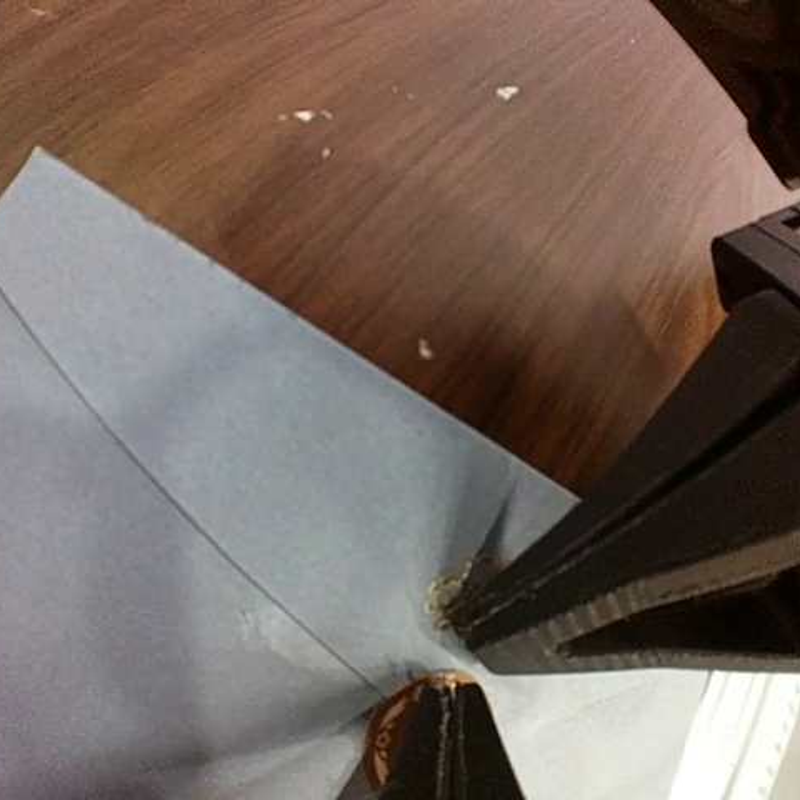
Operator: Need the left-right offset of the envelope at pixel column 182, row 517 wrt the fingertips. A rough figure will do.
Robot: That's 0.04 m left.
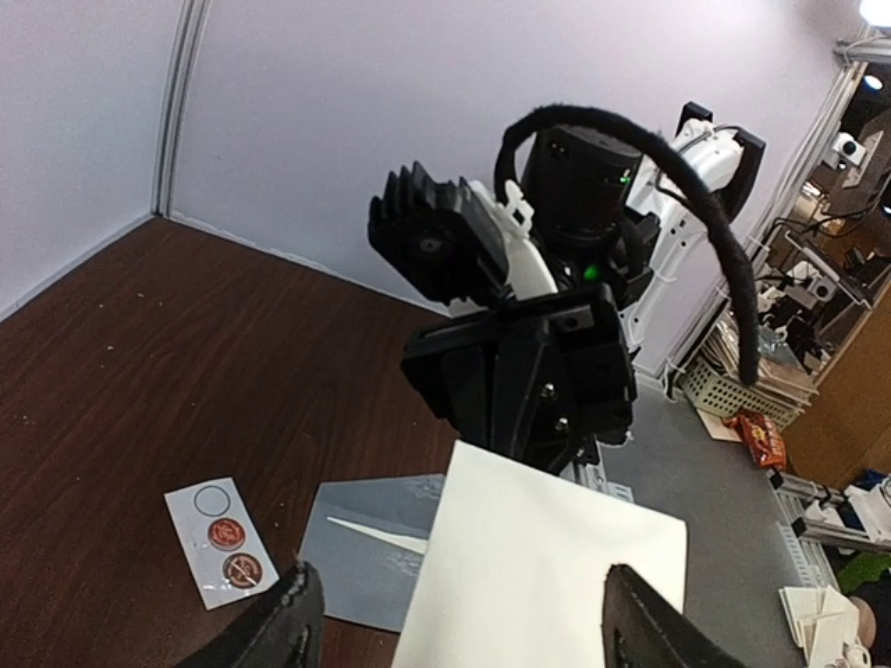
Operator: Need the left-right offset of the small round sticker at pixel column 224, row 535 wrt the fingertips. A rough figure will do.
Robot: That's 0.20 m left.
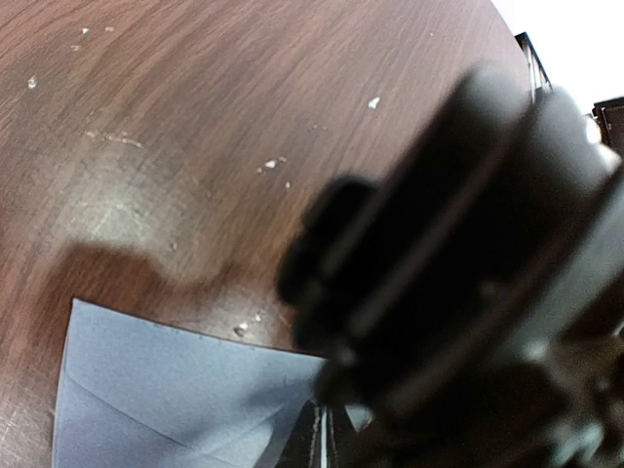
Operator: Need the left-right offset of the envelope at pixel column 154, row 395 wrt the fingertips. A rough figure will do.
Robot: That's 0.04 m left.
